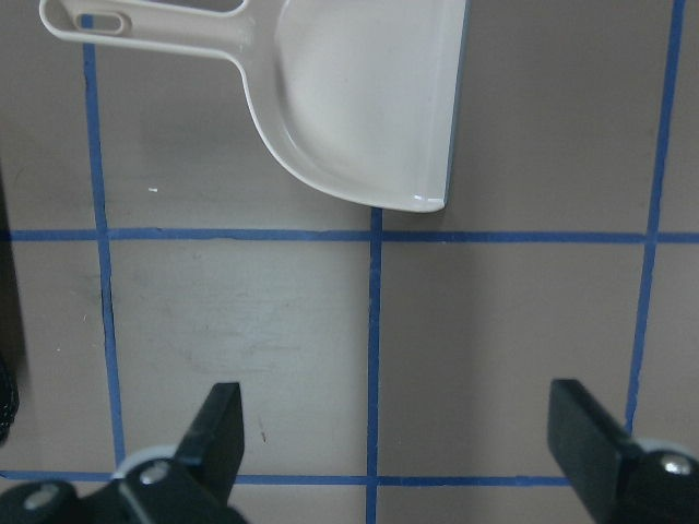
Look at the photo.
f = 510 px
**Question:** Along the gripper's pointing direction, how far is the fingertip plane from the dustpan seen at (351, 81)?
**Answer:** 29.0 cm.

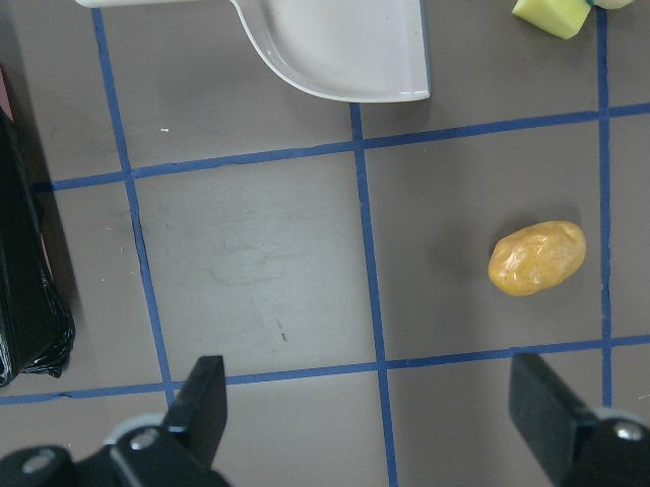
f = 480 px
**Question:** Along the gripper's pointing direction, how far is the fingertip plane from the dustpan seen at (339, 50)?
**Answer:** 33.2 cm.

